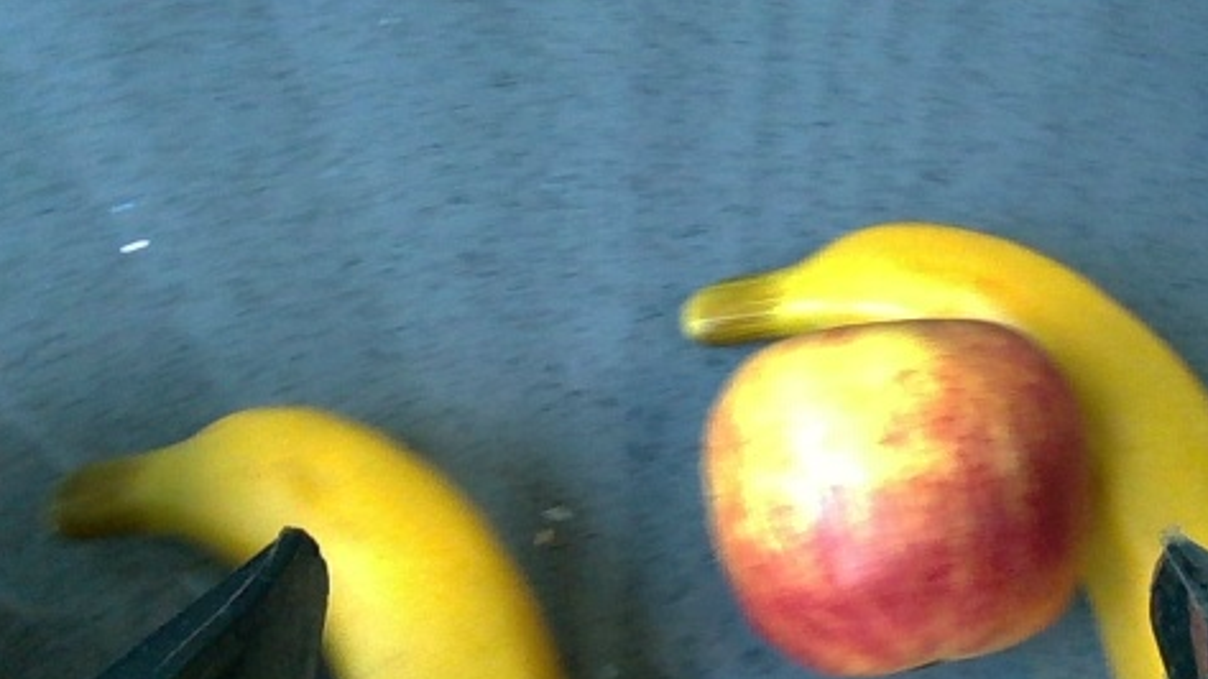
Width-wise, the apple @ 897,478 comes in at 69 mm.
